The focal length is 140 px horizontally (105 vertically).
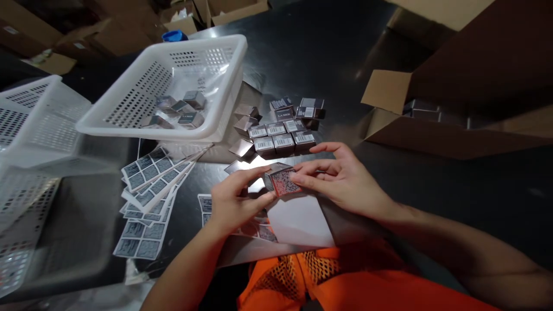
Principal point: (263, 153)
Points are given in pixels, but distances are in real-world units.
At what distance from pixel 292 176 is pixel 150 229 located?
35.8 centimetres

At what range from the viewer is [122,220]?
0.326 metres

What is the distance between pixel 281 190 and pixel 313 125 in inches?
9.37

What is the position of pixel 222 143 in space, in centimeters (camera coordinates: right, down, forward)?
(-11.2, -3.5, 37.3)

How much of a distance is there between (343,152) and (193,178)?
1.077ft

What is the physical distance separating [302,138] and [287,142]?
0.102ft

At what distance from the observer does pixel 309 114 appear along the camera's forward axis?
0.300m

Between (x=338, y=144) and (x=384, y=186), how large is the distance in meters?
0.214

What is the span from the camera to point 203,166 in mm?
347

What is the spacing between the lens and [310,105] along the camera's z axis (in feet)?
1.039

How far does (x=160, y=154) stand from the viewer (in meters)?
0.385

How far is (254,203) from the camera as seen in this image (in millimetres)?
189

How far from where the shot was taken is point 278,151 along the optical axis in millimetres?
320

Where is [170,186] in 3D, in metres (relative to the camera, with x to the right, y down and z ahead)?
(-0.228, 0.108, 0.334)

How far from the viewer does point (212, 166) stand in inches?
13.46

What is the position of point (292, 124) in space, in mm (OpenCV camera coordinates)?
(64, -81, 298)

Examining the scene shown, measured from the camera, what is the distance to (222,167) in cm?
33.7
